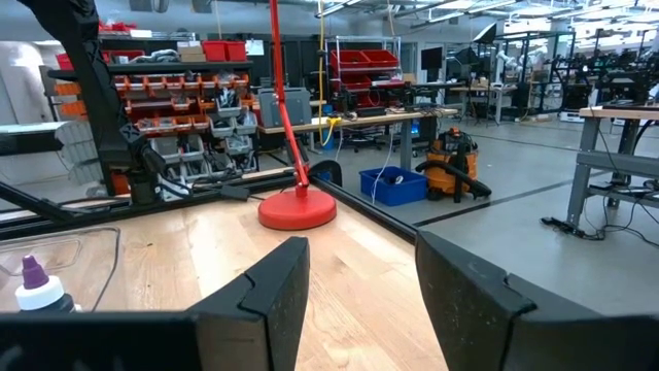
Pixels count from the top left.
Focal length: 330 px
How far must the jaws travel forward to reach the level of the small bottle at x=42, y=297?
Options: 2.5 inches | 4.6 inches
4.6 inches
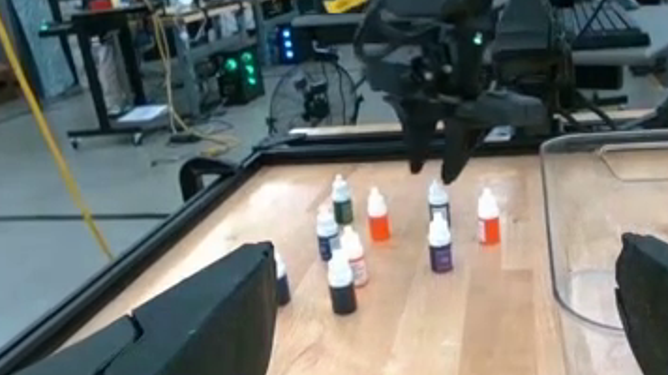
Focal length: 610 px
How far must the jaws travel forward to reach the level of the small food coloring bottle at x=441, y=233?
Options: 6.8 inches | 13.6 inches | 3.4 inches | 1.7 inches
13.6 inches
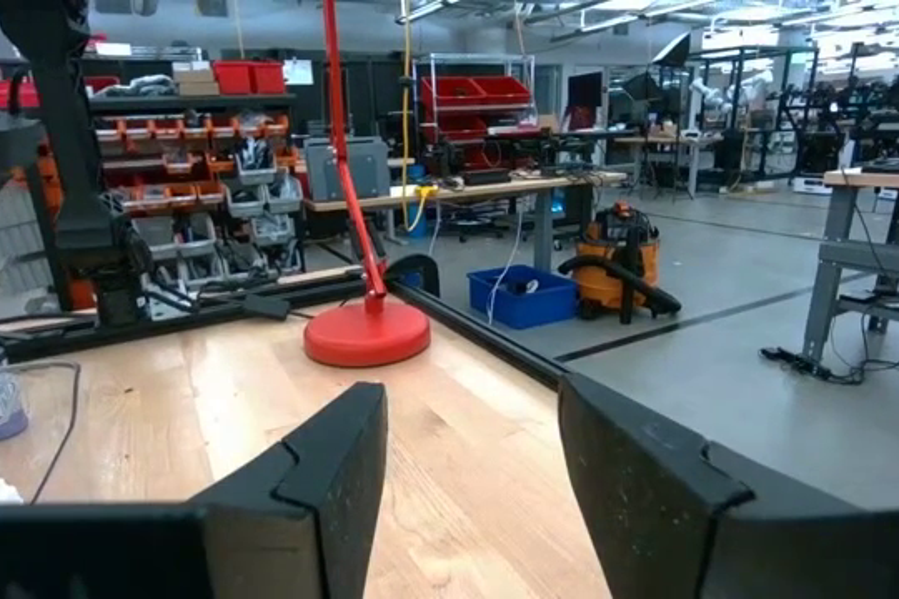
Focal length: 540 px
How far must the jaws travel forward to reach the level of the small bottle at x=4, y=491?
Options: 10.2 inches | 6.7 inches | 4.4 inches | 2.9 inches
6.7 inches
